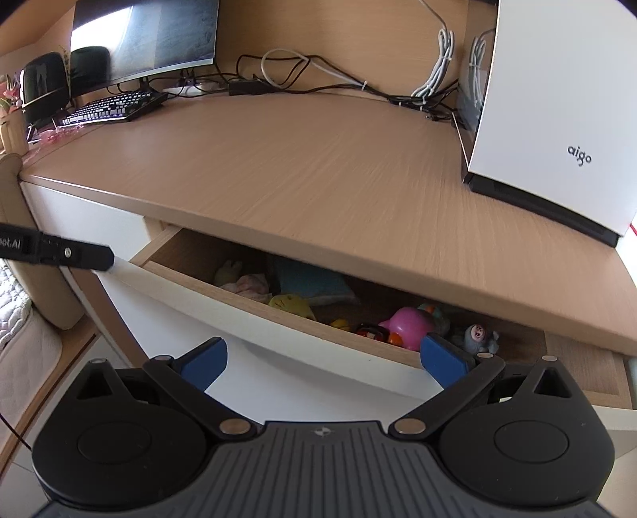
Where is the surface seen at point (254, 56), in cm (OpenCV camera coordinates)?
(-16.7, -48.5, 54.0)

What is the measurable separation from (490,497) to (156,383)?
84mm

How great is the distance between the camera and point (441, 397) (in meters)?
0.067

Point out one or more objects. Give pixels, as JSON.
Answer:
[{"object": "desk", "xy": [319, 179]}, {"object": "drawer", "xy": [255, 307]}, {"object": "blue cloth", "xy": [311, 281]}, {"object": "pink round toy", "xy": [406, 325]}, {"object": "yellow soft toy", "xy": [293, 305]}, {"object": "pale pink rag", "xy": [249, 284]}]

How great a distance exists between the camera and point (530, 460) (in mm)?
38

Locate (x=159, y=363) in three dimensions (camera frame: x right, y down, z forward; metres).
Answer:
(-0.054, 0.031, 0.080)

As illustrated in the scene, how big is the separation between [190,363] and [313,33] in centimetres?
67.0

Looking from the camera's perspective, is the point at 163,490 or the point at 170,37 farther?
the point at 170,37

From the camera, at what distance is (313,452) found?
0.049 meters

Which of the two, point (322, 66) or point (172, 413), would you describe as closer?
point (172, 413)

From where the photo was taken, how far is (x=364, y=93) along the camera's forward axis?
21.72 inches

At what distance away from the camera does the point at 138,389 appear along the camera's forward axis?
0.236ft

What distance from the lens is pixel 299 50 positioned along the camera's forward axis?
522mm

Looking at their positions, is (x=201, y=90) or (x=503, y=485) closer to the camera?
(x=503, y=485)

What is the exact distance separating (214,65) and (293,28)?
0.696 feet

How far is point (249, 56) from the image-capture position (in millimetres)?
541

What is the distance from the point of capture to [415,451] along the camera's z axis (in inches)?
1.89

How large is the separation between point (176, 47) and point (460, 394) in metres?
0.798
